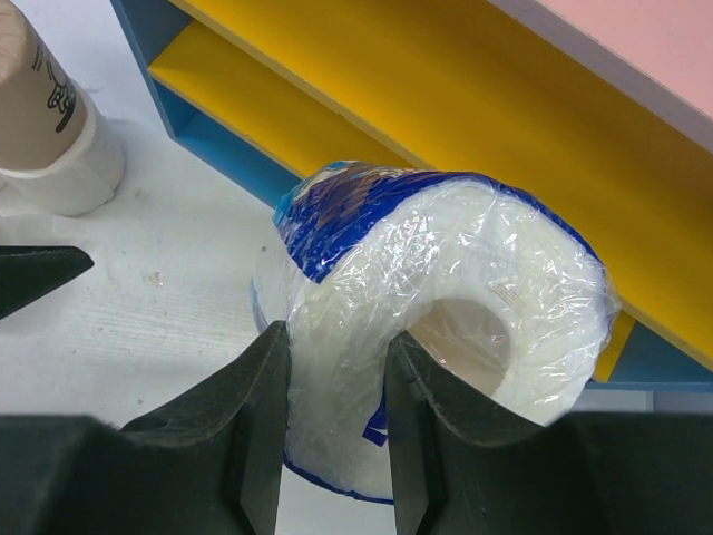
The camera sees pixel <701, 507> at a depth of 3 centimetres.
Pixel <211, 349> appears at a camera distance of 51 centimetres.
When pixel <20, 41> and pixel <294, 307> are compared by camera distance, the farther is pixel <20, 41>.
Looking through the camera, pixel <658, 211> is about 31 centimetres away.
The photo places pixel <82, 181> at a depth of 46 centimetres.
In this image, the depth of pixel <573, 133> is roughly 32 centimetres.
The distance separating pixel <573, 133> and pixel <701, 507> is roughly 33 centimetres.
